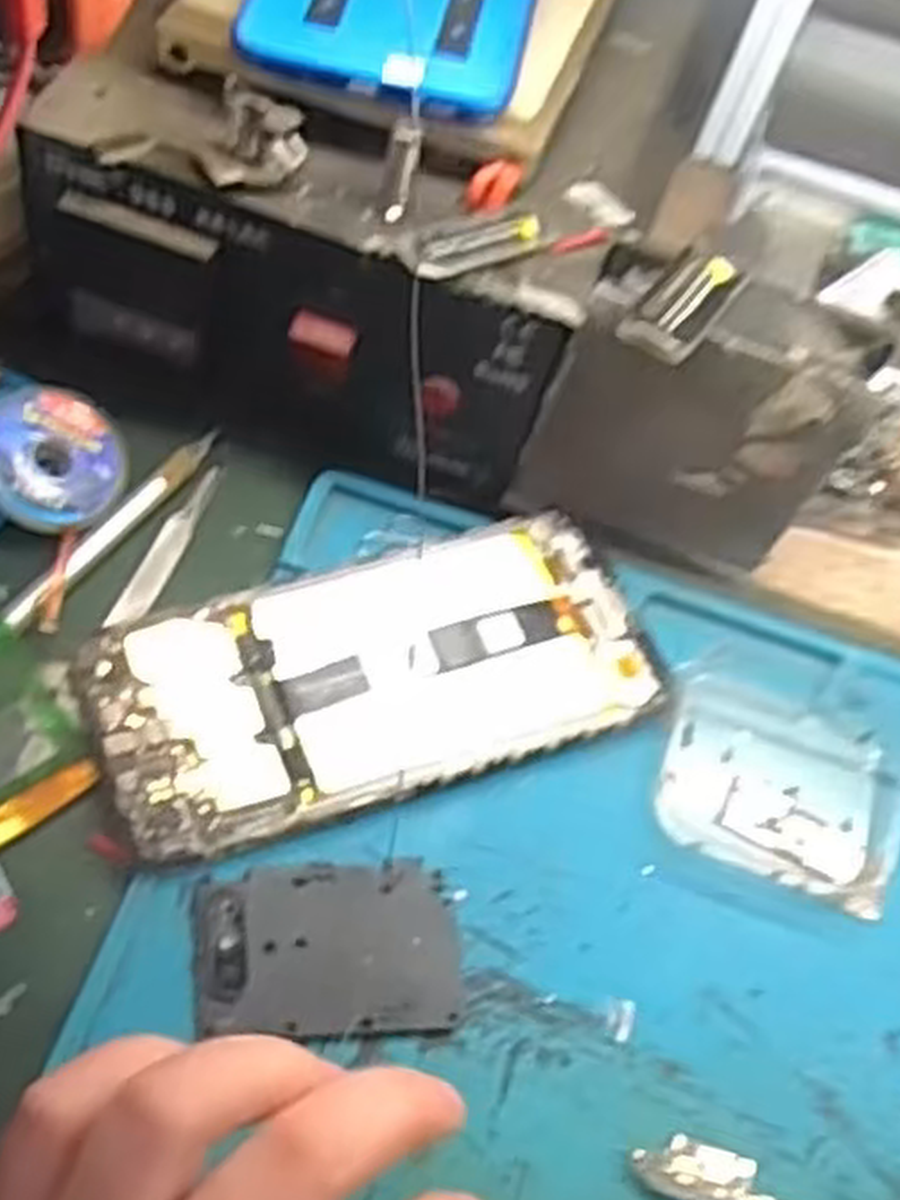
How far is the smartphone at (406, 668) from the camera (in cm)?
34.4
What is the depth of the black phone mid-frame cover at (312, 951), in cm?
30.8
